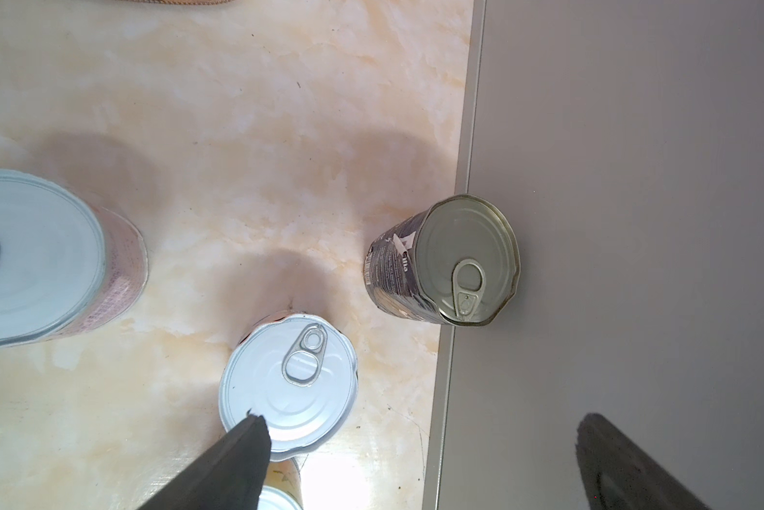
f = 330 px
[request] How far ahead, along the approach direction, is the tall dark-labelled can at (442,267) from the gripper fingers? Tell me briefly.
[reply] Roughly 0.100 metres.
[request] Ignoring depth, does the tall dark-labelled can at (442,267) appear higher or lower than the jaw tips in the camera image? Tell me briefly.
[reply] The tall dark-labelled can at (442,267) is higher in the camera image.
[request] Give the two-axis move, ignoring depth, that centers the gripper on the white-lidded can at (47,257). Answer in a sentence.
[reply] Move 0.169 metres to the left and 0.018 metres up to align with the white-lidded can at (47,257).
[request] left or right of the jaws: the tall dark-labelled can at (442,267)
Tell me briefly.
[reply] right
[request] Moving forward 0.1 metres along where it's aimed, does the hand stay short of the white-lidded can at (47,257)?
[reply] Nope
